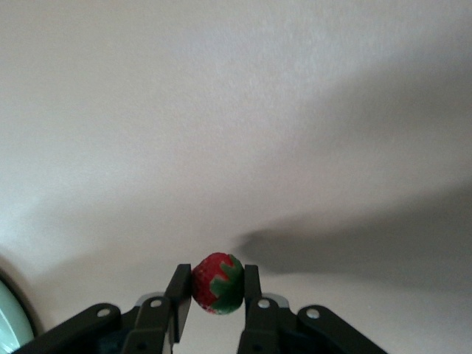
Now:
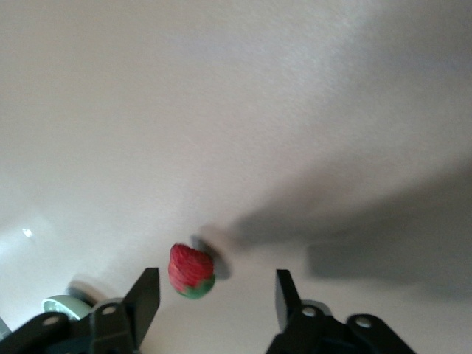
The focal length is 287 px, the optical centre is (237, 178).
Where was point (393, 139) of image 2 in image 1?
[292, 217]
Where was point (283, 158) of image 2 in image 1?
[217, 204]
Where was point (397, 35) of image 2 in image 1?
[308, 155]
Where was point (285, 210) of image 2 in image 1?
[210, 241]
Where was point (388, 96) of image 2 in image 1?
[295, 189]
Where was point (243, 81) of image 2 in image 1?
[202, 141]
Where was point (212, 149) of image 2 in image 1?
[164, 179]
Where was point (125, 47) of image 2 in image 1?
[108, 73]
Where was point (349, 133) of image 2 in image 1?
[266, 203]
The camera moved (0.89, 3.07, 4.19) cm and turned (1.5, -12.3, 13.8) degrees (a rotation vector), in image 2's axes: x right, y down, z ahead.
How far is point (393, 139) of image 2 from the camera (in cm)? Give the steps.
In image 1: (292, 217)
Lens distortion: small
Without the rotation = (292, 217) rotated by (-1.5, 12.3, -13.8) degrees = (369, 205)
Disparity in y = 205 - 139 = 66 px
Pixels from centre = 205 - 178 = 27 px
Depth = (focal length × move down - pixels from centre × move ahead) / disparity = (287 × 3.07 - 27 × 4.19) / 66 = (881.09 - 113.13) / 66 = 767.96 / 66 = 11.6 cm
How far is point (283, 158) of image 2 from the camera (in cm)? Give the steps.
In image 1: (217, 204)
Lens distortion: small
Without the rotation = (217, 204) rotated by (-1.5, 12.3, -13.8) degrees = (286, 208)
Disparity in y = 208 - 158 = 50 px
Pixels from centre = 208 - 178 = 30 px
Depth = (focal length × move down - pixels from centre × move ahead) / disparity = (287 × 3.07 - 30 × 4.19) / 50 = (881.09 - 125.7) / 50 = 755.39 / 50 = 15.1 cm
